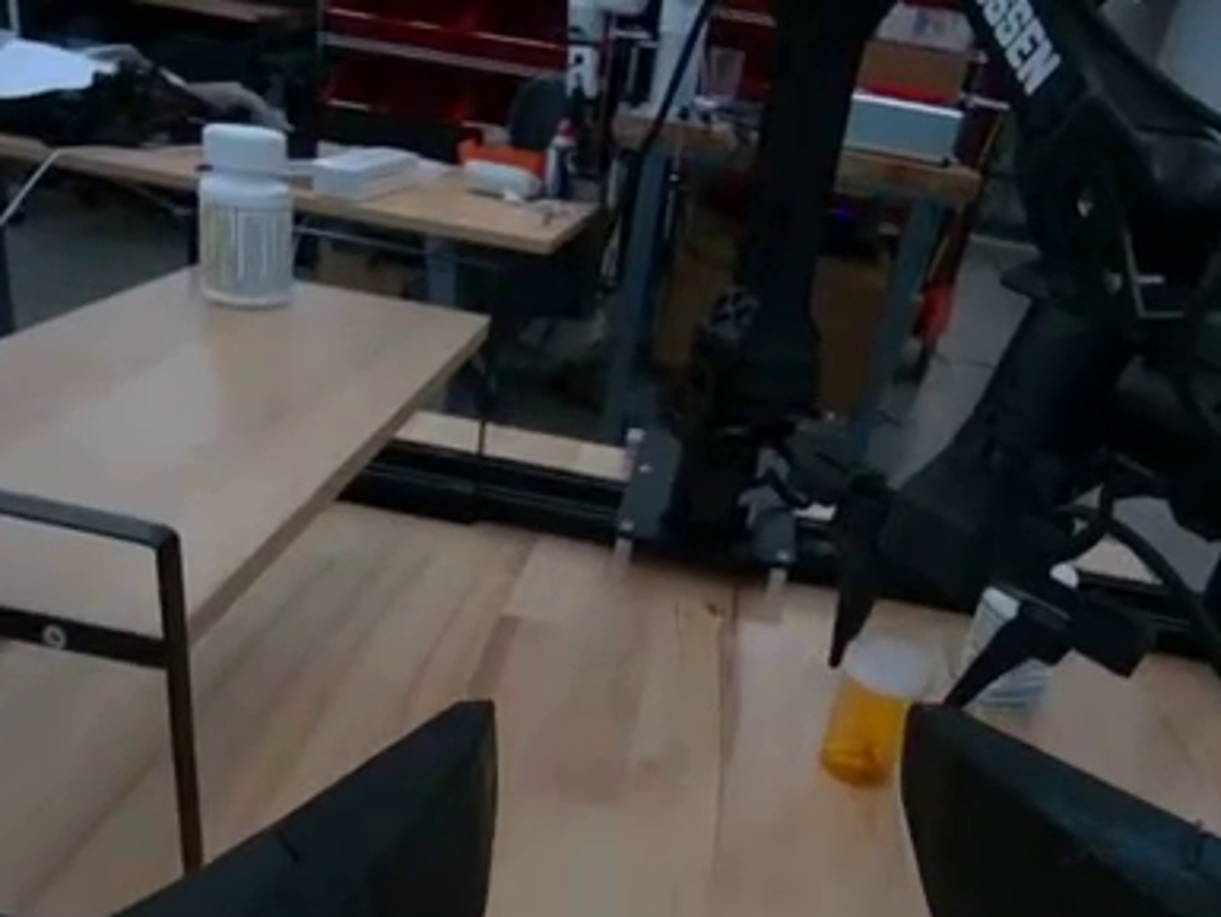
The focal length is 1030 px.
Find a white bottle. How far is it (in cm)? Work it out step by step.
Location: (242, 217)
Edges: (198, 217), (293, 217)
Size in pixels = 293 - 198 = 95 px
Physical size ~ 5.2 cm
Depth = focal length * physical size / size in pixels = 1030 * 5.2 / 95 = 56.4 cm
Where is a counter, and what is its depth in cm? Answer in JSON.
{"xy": [620, 858], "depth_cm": 45.7}
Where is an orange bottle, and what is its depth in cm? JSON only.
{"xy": [876, 705], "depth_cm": 50.0}
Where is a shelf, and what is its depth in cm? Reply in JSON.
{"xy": [49, 429], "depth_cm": 41.4}
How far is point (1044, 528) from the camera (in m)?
0.440
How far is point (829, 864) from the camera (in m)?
0.473
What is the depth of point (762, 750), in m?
0.542
